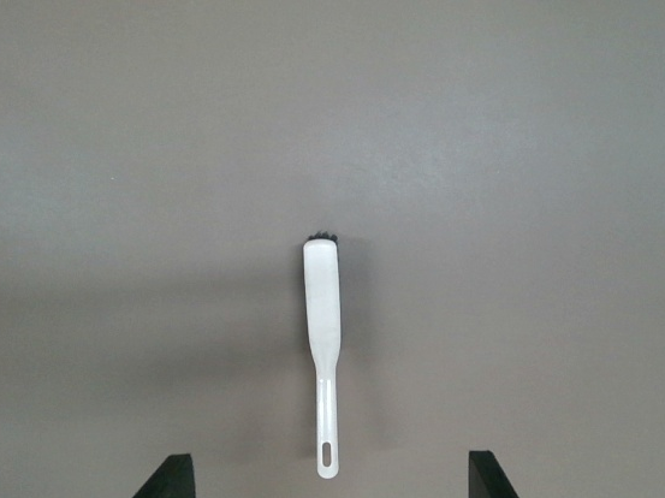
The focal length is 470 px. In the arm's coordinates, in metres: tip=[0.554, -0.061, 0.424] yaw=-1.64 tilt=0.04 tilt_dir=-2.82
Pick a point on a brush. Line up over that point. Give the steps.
Brush: pixel (322, 325)
Where the gripper would land: (345, 284)
Offset right in the image ≈ -0.027 m
Offset up in the image ≈ -0.043 m
Image right, in the arm's axes = (cos(yaw), sin(yaw)) = (cos(-1.64), sin(-1.64)) = (-0.069, -0.998)
Image up, in the arm's axes = (-sin(yaw), cos(yaw)) = (0.998, -0.069)
Move = offset right × image right + offset up × image up = -0.027 × (-0.069, -0.998) + (-0.043) × (0.998, -0.069) = (-0.041, 0.030) m
Goal = tip + move = (0.554, -0.061) + (-0.041, 0.030) = (0.513, -0.031) m
Length of the move = √((-0.041)² + 0.030²) = 0.051 m
Lined up before moving (within 0.02 m)? 0.051 ≥ 0.02, so no
